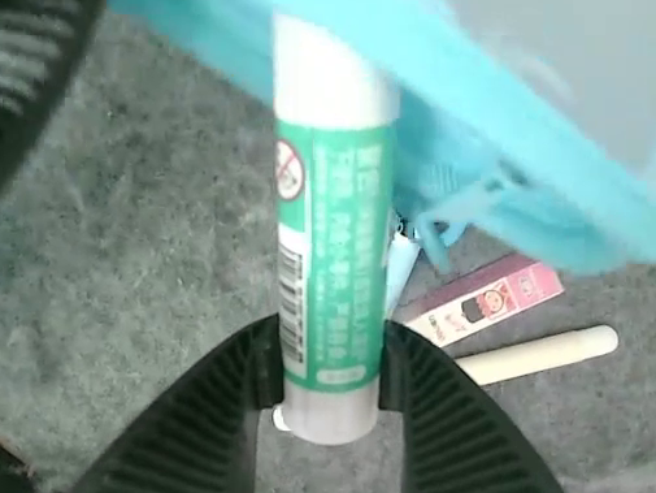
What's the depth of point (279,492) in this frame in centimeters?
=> 26.9 cm.
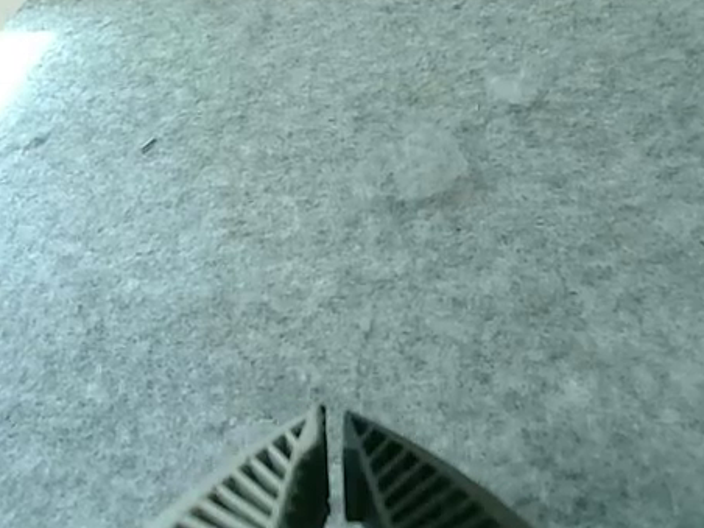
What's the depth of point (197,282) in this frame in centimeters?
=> 28.1 cm.
